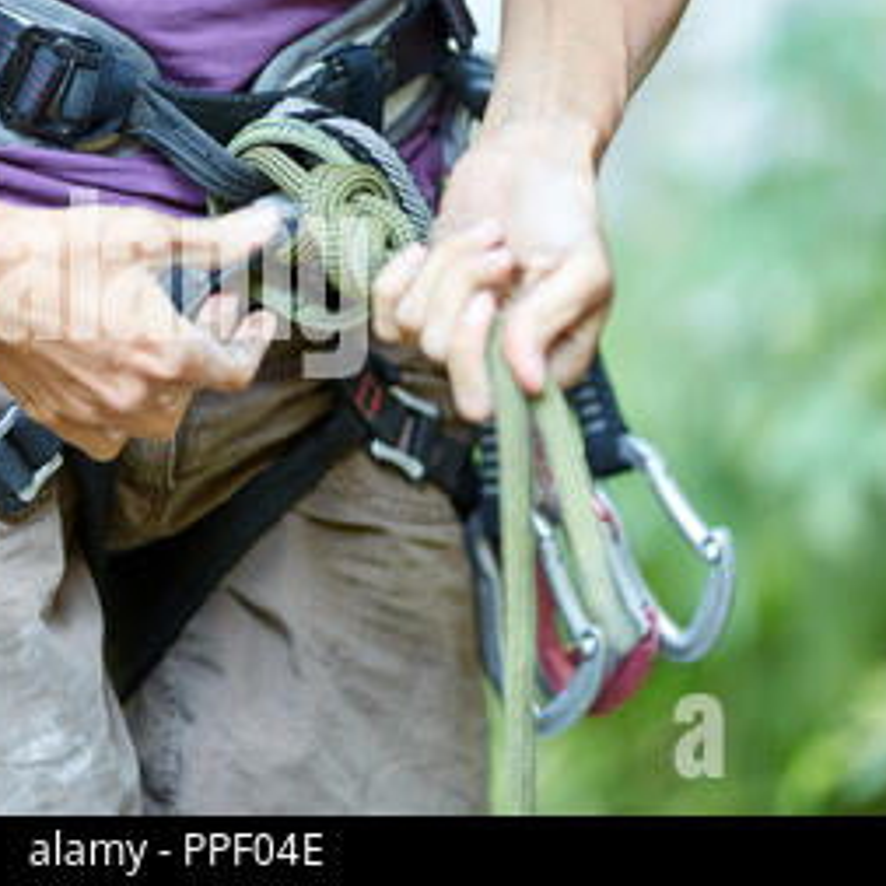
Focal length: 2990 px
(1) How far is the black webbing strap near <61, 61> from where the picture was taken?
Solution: 1.17 m
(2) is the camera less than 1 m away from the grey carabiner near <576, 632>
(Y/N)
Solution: N
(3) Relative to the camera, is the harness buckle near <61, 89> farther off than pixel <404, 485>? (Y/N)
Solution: N
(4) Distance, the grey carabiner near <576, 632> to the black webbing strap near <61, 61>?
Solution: 0.40 m
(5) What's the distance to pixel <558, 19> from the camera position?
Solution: 1.25 m
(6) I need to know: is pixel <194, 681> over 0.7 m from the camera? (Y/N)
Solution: Y
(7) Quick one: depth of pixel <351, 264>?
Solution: 1.17 m
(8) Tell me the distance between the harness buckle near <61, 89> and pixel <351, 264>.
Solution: 0.13 m
